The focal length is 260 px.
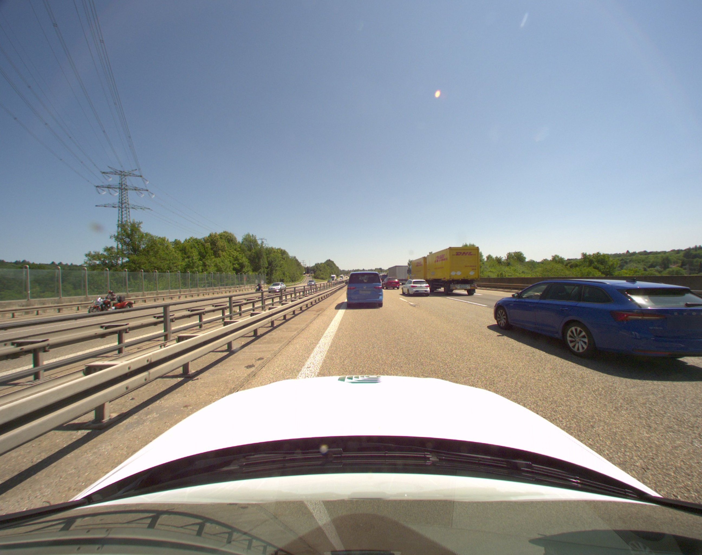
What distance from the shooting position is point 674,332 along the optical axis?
12.4ft

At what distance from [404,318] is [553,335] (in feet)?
15.4

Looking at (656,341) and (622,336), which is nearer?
(656,341)

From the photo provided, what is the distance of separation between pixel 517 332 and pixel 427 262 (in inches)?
953

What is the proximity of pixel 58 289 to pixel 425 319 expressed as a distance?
29.0 meters

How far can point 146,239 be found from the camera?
55699 millimetres

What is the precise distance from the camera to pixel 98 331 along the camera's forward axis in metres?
5.16

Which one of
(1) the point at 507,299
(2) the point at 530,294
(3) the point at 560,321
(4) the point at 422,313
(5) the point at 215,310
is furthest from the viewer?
(4) the point at 422,313

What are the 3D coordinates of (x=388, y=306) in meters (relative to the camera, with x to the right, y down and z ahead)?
(1.71, 1.57, 13.68)

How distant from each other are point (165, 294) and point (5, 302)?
14.7 m

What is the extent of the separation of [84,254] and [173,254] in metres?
17.1

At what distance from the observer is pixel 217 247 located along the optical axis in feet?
226

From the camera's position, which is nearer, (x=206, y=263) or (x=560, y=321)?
(x=560, y=321)

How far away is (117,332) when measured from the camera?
533cm

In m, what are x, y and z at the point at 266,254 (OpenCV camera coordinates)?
(-27.17, -6.40, 79.85)

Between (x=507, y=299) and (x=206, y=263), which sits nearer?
(x=507, y=299)

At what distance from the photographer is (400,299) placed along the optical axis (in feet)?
58.7

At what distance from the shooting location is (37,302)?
1961 centimetres

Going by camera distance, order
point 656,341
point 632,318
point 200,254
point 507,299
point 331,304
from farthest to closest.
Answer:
point 200,254 > point 331,304 > point 507,299 > point 632,318 > point 656,341

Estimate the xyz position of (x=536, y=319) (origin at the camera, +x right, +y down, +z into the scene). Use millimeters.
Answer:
(4240, 1007, 6172)

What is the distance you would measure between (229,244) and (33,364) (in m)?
80.9

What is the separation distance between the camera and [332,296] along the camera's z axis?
21.3 m

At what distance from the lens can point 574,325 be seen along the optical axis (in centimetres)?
511
